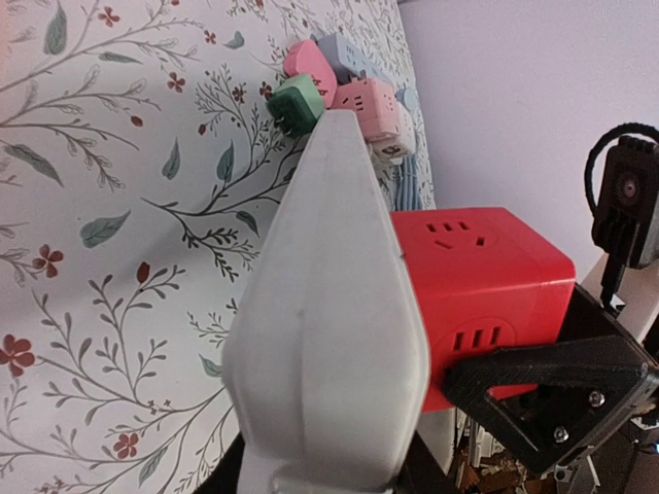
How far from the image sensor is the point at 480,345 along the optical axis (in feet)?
0.320

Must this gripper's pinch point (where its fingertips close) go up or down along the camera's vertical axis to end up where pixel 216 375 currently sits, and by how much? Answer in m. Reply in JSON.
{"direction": "down", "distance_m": 0.033}

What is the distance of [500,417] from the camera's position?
0.343 feet

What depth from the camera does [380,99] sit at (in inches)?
13.01

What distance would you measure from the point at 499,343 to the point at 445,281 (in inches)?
1.26

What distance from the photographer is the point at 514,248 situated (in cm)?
10.3

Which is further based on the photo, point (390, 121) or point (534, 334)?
point (390, 121)

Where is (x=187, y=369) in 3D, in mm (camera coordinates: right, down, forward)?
(-83, 76, 190)

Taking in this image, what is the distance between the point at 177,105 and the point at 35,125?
93mm

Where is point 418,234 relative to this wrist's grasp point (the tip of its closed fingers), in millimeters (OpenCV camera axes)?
(31, -55, 25)

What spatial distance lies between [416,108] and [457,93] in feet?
0.453

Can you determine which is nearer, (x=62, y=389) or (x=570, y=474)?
(x=62, y=389)

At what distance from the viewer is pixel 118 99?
160 millimetres

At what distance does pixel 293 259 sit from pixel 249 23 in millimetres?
272

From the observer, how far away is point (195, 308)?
20.0cm

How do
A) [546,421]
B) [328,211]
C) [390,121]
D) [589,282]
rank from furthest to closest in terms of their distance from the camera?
[390,121] → [589,282] → [546,421] → [328,211]

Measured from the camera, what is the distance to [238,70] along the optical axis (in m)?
0.244

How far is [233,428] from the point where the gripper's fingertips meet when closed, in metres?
0.156

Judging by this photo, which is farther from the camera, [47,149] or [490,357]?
[47,149]

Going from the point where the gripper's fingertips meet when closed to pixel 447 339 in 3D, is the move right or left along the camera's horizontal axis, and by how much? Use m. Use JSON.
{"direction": "right", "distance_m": 0.034}

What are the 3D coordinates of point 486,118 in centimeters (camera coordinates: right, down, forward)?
(36.3, -28.0, 70.8)

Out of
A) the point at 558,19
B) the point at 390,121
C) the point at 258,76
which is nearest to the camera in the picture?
the point at 258,76

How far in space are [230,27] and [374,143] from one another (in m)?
0.186

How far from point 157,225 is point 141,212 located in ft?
0.041

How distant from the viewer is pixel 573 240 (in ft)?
2.157

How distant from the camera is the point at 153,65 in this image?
0.179m

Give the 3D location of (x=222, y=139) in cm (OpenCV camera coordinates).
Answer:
(-7.2, -7.1, 22.9)
